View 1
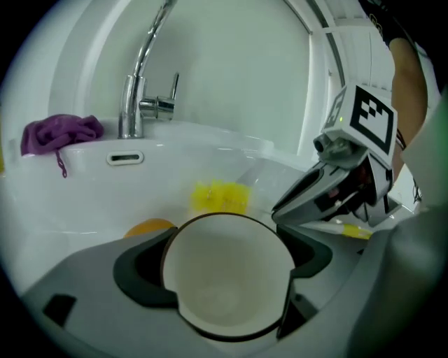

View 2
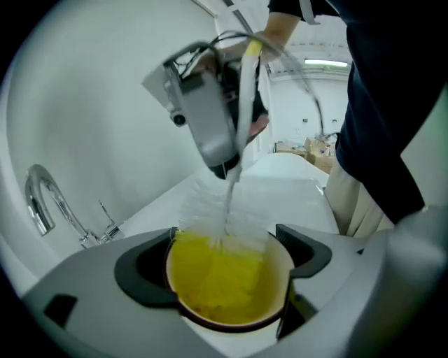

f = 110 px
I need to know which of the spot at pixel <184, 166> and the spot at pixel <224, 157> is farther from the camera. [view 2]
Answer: the spot at pixel <184, 166>
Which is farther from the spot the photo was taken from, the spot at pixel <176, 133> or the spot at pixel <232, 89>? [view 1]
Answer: the spot at pixel <232, 89>
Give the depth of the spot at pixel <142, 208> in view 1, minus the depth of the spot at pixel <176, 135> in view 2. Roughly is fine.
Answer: -0.35 m
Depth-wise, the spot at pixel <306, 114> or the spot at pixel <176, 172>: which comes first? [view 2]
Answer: the spot at pixel <176, 172>
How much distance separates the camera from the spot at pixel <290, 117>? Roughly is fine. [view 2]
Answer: about 2.71 m
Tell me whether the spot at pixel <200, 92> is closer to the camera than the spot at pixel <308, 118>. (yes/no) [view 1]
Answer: yes
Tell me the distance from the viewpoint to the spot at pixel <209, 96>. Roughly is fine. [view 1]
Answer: about 0.35 m
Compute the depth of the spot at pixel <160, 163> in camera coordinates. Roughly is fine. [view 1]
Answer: about 0.15 m
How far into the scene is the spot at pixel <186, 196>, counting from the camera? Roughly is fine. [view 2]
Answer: about 0.38 m
